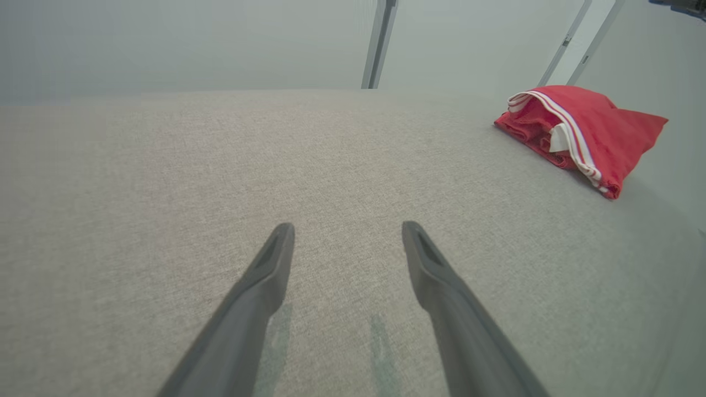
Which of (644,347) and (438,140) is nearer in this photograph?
(644,347)

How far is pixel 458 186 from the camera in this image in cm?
24.6

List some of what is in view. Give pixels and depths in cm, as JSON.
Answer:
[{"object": "red garment", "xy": [579, 133], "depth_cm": 30.8}]

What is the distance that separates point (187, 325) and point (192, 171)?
110 mm

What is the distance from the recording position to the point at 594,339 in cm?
16.9

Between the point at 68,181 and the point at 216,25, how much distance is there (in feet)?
1.580

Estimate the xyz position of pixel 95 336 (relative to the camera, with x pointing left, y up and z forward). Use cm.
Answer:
(10.5, -6.0, 10.7)

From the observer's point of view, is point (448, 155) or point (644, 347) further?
point (448, 155)

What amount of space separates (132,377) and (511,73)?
1.341 meters

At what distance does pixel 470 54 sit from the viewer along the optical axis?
2.962 feet

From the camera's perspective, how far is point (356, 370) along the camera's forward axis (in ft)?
0.398

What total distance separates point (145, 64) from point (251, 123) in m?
0.417

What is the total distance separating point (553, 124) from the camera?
324 millimetres

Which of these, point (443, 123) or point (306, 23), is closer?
point (443, 123)

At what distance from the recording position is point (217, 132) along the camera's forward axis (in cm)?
23.7

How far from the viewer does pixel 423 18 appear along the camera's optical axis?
73.1 cm

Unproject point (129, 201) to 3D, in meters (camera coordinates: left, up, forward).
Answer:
(0.133, -0.006, 0.161)

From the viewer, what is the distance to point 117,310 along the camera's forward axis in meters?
0.116
